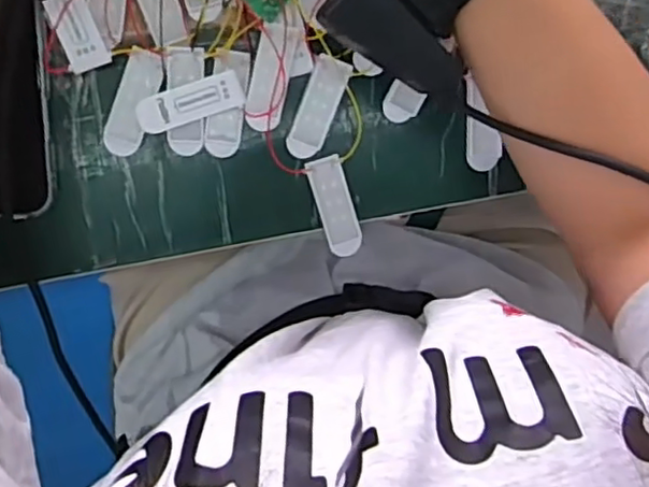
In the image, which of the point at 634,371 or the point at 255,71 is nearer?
the point at 634,371

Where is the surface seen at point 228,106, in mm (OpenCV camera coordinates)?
(-52, -74, 366)

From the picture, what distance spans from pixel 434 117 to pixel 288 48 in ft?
0.310

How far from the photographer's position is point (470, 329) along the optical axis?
0.294 m

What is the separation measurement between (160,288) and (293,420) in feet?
0.899

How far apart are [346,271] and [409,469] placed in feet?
0.747

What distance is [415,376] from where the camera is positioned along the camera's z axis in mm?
266

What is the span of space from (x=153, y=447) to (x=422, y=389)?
0.106m

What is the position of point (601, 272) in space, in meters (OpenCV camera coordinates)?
(0.138, 0.014, 0.340)

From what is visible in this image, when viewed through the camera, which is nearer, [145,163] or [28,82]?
[28,82]

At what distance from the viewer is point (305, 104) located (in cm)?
37.8

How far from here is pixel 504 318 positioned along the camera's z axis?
0.302 metres

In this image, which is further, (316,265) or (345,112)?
(316,265)

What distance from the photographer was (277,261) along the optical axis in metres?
0.514

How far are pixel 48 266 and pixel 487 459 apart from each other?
256 millimetres

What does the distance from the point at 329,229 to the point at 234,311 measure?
0.114 meters

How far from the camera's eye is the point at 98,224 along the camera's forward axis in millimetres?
380

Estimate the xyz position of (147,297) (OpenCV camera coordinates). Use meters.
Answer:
(-0.132, 0.040, 0.516)

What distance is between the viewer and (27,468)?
0.309 meters

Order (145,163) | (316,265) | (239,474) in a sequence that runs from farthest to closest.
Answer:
(316,265), (145,163), (239,474)

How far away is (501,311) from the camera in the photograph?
307mm

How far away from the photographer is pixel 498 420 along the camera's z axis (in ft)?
0.839

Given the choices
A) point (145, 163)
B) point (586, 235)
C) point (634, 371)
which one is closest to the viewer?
point (634, 371)
